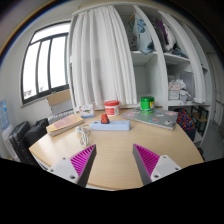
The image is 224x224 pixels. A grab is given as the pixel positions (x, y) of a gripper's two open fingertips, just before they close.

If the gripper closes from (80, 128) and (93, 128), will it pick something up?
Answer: No

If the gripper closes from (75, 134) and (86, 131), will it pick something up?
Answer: Yes

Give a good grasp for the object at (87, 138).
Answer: [[75, 133], [89, 135]]

